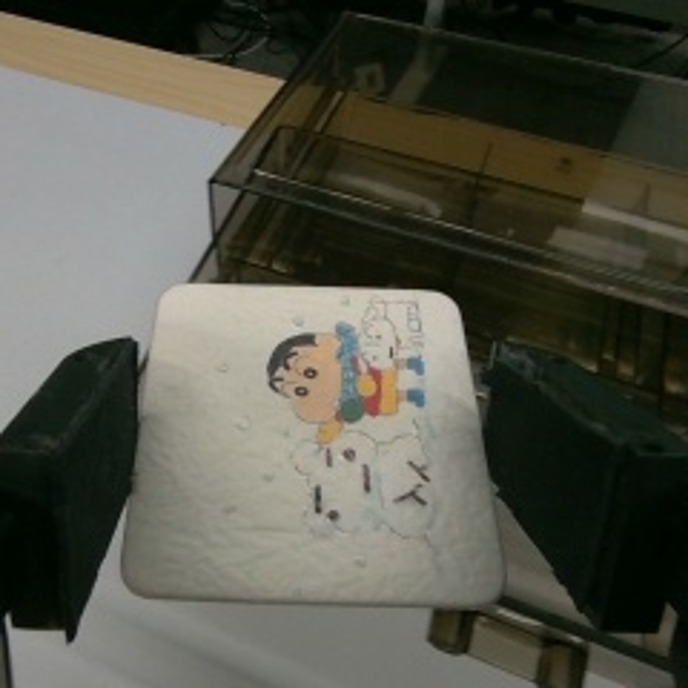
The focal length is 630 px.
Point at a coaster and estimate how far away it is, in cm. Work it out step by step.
Position in the image: (313, 437)
Endpoints: (311, 601), (321, 289)
Span in pixels = sqrt((321 - 311)^2 + (601 - 289)^2) = 312 px
Real span: about 4.7 cm
Depth = focal length * real span / span in pixels = 630 * 4.7 / 312 = 9.5 cm
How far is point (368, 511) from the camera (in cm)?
8.6
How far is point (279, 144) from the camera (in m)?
0.223
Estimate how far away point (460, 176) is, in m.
0.293
